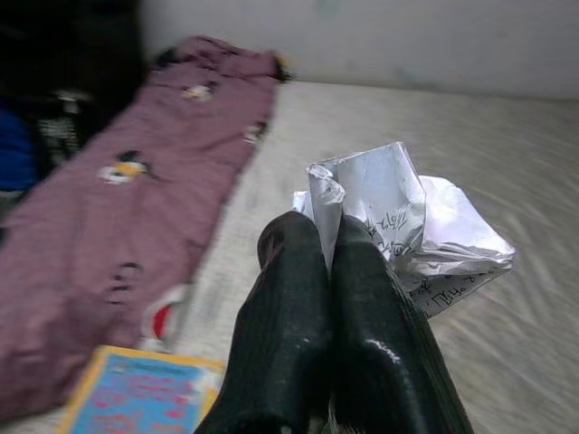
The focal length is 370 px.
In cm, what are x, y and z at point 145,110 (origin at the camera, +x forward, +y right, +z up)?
(101.1, -39.6, 28.6)

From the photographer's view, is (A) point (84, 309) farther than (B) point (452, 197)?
Yes

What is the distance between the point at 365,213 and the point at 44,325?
17.46 inches

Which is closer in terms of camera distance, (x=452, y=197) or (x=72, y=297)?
(x=452, y=197)

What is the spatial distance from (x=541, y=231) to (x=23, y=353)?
845mm

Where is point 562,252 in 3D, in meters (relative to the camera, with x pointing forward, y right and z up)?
(0.666, 0.494, -0.069)

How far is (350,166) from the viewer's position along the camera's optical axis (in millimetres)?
109

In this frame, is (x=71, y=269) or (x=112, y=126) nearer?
(x=71, y=269)

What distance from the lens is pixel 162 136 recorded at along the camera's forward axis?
0.92 metres

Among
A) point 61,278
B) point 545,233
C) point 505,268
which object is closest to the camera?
point 505,268

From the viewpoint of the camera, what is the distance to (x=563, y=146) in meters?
1.01

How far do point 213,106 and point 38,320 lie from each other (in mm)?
769

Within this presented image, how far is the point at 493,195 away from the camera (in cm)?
80.6

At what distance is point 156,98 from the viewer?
1075 millimetres

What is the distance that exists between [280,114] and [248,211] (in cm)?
47.7

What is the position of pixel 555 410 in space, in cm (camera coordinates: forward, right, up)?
(44.1, 31.6, -23.2)

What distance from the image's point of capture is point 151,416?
16.17 inches

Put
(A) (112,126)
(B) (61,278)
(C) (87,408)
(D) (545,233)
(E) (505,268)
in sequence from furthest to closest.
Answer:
(A) (112,126) → (D) (545,233) → (B) (61,278) → (C) (87,408) → (E) (505,268)

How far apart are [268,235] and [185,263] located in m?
0.52

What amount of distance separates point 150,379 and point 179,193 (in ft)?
1.21

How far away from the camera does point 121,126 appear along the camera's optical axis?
95.7 cm

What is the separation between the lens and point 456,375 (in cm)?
47.2

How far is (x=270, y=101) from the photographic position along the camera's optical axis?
1.12 metres
